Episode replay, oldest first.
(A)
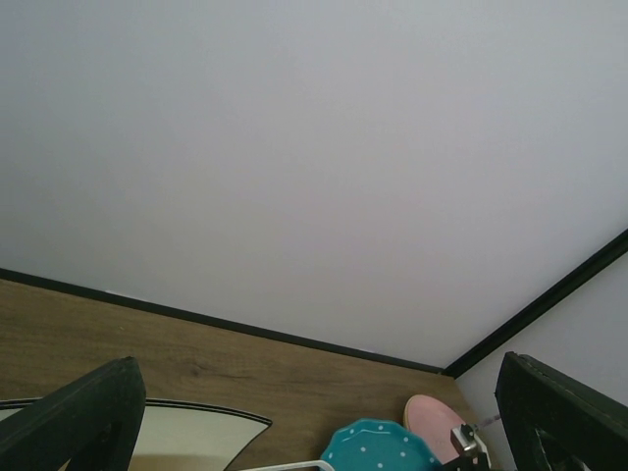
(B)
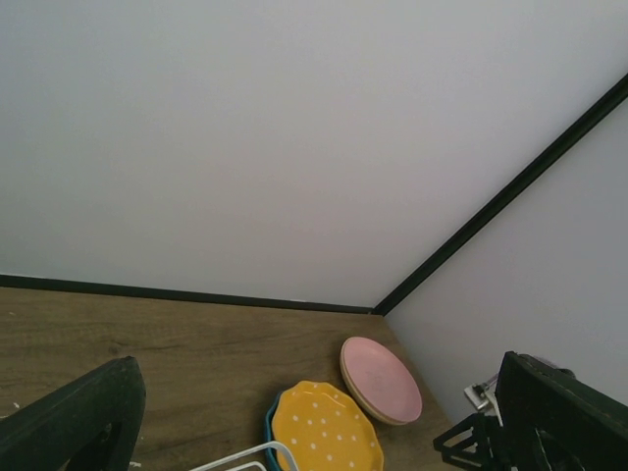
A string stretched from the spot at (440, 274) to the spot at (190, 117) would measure 79.8 cm.
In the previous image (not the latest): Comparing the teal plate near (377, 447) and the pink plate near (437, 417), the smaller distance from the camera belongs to the teal plate.
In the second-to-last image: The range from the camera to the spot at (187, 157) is 48.7 cm.
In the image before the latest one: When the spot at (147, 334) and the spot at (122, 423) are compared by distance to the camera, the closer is the spot at (122, 423).
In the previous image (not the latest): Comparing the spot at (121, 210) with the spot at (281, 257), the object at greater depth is the spot at (281, 257).
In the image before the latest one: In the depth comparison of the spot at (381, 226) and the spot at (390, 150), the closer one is the spot at (390, 150).
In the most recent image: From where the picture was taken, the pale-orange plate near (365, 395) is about 74.4 cm away.
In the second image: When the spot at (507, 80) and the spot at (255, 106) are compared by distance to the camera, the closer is the spot at (255, 106).
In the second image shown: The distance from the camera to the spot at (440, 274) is 104.5 cm.
